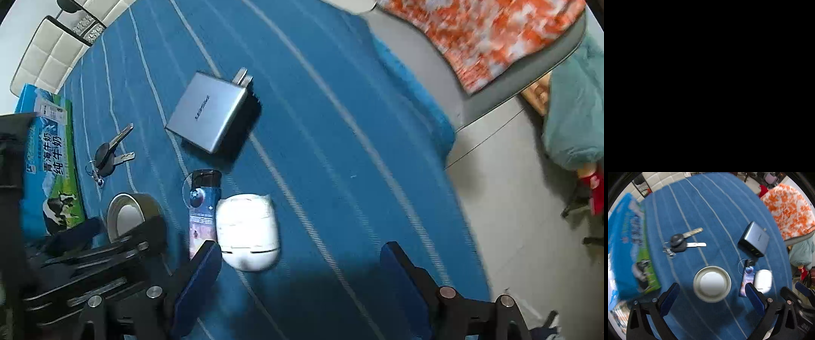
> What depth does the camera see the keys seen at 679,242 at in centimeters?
15.0
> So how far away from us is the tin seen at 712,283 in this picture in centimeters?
15.3
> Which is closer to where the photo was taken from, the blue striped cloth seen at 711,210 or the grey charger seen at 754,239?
grey charger
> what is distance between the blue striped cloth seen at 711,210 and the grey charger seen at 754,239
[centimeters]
12.6
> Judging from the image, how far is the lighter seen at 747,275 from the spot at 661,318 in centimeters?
17.1
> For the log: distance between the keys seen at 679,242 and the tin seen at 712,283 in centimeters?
10.7
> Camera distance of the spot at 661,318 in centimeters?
4.2
